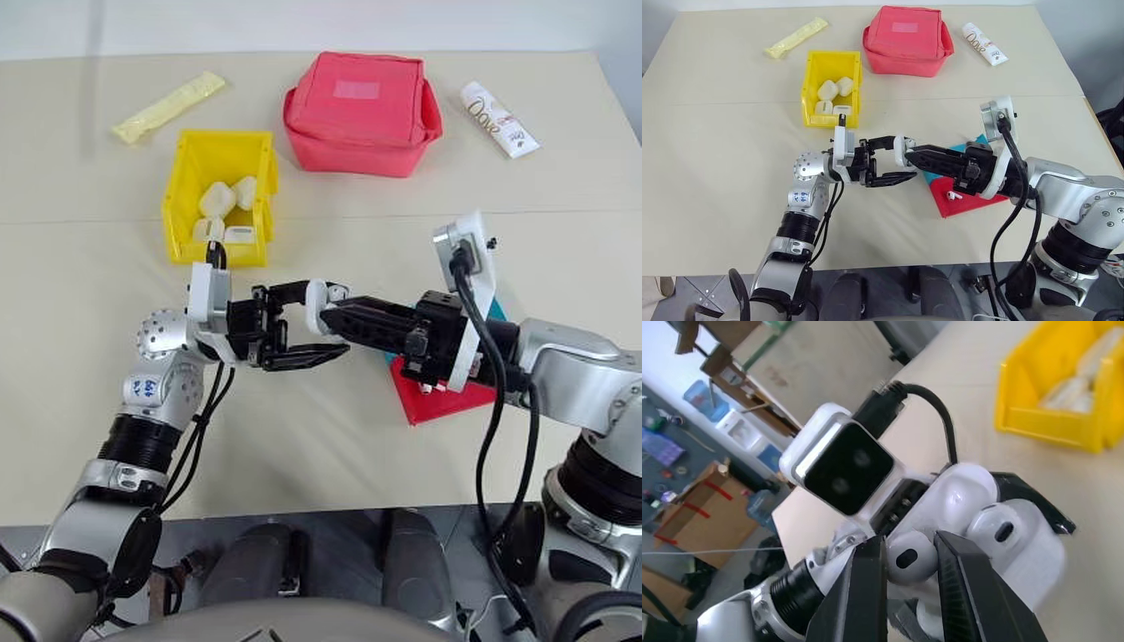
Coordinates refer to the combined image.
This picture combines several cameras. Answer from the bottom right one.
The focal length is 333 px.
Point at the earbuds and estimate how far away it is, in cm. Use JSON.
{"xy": [912, 555], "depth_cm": 9.9}
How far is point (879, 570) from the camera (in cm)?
7.5
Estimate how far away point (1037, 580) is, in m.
0.127
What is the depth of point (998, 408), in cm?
35.0
